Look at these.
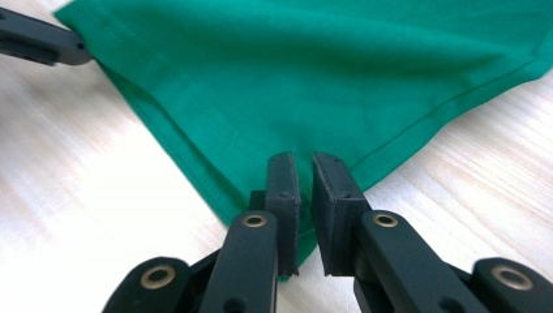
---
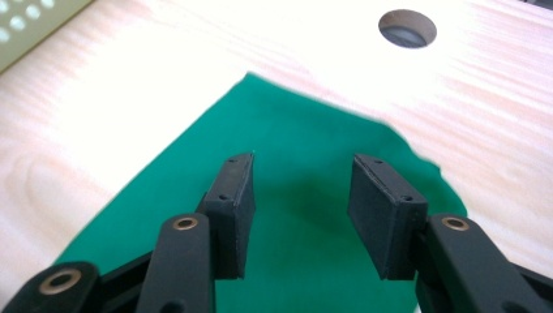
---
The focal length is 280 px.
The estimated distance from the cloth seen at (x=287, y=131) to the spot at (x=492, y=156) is 14.1 centimeters.
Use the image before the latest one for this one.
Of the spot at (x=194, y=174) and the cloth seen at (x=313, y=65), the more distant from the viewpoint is the cloth seen at (x=313, y=65).
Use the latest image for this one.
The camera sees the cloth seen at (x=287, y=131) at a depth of 20.2 centimeters.
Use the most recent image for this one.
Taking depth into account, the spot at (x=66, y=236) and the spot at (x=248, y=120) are 13.7 centimeters apart.
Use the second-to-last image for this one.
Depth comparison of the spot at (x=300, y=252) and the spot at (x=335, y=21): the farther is the spot at (x=335, y=21).
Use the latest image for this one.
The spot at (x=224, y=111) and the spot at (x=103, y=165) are 9.1 centimeters apart.
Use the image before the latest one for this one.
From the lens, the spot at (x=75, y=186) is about 13.8 centimeters away.
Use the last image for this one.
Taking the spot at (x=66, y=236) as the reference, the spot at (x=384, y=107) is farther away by 3.7 centimeters.
